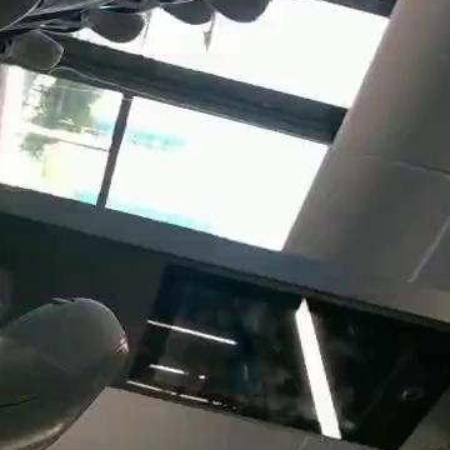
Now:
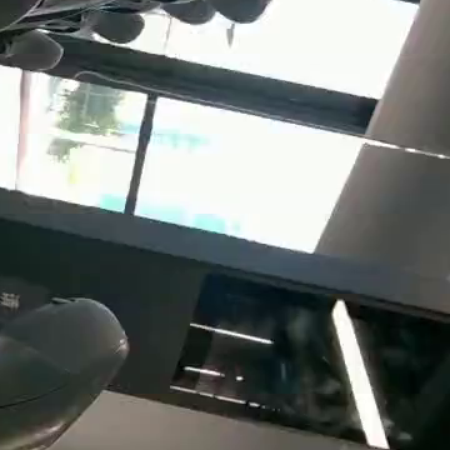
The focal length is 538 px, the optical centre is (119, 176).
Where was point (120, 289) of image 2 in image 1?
[84, 277]
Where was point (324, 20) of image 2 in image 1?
[298, 28]
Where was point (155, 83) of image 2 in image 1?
[133, 83]
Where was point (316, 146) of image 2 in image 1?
[284, 151]
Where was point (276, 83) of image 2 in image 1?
[250, 87]
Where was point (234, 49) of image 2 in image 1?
[211, 52]
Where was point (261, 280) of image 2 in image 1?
[220, 272]
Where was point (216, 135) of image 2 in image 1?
[189, 136]
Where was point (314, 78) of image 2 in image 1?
[286, 84]
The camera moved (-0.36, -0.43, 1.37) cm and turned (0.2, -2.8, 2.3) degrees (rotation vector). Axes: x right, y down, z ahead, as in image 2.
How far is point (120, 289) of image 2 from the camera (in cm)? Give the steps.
Match in image 1: (84, 277)
Lens distortion: small
Corrected for the turn = (84, 277) rotated by (-0.2, 2.8, -2.3) degrees = (114, 280)
Disparity in y = 280 - 289 = -9 px, too small to triangulate
Depth by eye ≈ 38.2 cm
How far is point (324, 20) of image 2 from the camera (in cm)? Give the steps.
Match in image 1: (298, 28)
Lens distortion: small
Corrected for the turn = (298, 28) rotated by (-0.2, 2.8, -2.3) degrees = (321, 20)
Disparity in x = 321 - 324 = -3 px, too small to triangulate
Depth by eye ≈ 212.7 cm
